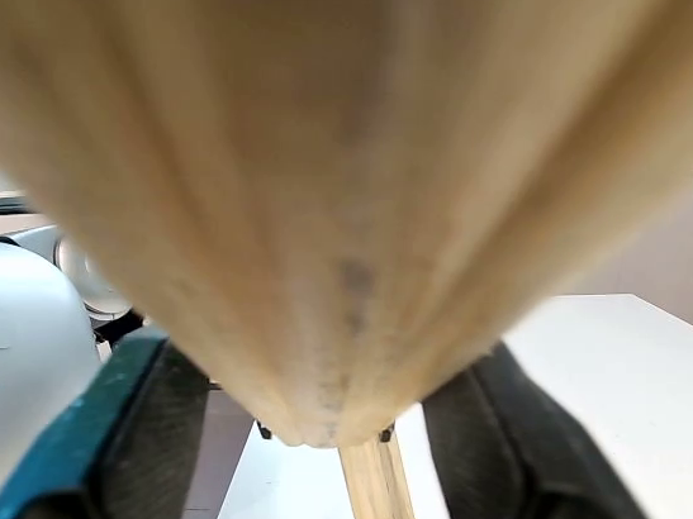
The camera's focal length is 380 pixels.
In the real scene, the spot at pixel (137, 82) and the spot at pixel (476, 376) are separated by 0.062 meters, point to point.
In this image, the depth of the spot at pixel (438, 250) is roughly 0.051 meters.
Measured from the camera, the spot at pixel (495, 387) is 0.062 meters away.
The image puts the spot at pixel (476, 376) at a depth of 0.065 meters.
